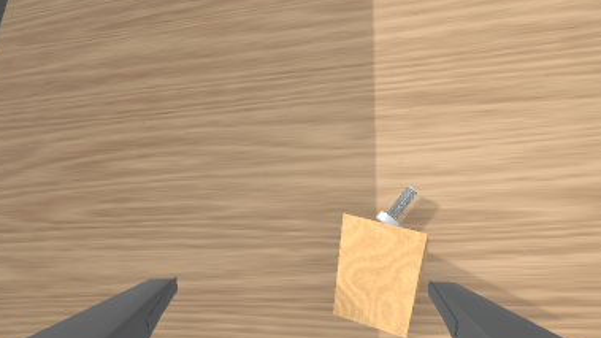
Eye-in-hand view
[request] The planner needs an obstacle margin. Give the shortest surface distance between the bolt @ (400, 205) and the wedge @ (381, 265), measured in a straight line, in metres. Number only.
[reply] 0.005
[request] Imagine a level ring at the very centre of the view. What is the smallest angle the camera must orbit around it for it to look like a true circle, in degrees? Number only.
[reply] 27
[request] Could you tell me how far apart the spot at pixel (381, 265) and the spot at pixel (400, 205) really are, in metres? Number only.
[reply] 0.046
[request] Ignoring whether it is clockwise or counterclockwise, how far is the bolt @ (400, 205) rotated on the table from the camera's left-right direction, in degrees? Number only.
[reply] 50
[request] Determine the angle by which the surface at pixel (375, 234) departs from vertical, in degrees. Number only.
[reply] 48
